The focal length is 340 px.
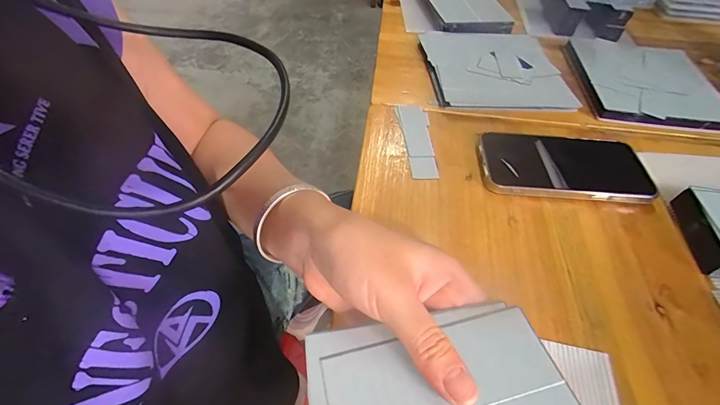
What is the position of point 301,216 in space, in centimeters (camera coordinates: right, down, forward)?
(-3.4, 0.8, 20.3)

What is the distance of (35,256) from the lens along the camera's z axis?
0.518ft

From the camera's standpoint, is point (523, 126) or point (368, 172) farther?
point (523, 126)

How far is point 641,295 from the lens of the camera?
269mm

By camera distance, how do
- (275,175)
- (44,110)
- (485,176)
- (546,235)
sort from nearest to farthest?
(44,110)
(275,175)
(546,235)
(485,176)

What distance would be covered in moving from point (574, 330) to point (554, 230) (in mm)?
87

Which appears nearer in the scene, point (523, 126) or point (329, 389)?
point (329, 389)

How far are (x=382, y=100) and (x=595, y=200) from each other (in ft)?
0.80

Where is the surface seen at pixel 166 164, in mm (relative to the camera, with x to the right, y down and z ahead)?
(-115, -23, 204)

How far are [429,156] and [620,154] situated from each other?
197mm

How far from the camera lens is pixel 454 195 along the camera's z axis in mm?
322

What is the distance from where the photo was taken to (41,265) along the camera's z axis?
160 millimetres

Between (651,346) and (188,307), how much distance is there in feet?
1.09

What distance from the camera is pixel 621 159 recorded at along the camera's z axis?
354mm

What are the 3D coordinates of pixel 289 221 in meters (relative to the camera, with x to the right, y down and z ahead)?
(-0.043, 0.012, 0.213)

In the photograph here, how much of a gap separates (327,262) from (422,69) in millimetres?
346

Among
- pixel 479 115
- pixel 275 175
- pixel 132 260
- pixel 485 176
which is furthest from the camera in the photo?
pixel 479 115

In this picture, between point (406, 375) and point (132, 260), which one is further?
point (132, 260)

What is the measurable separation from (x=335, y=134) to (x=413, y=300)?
1473mm

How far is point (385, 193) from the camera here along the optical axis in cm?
31.8

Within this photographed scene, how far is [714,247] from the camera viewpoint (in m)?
0.28

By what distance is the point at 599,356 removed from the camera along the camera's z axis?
0.24 m

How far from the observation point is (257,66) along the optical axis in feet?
5.88
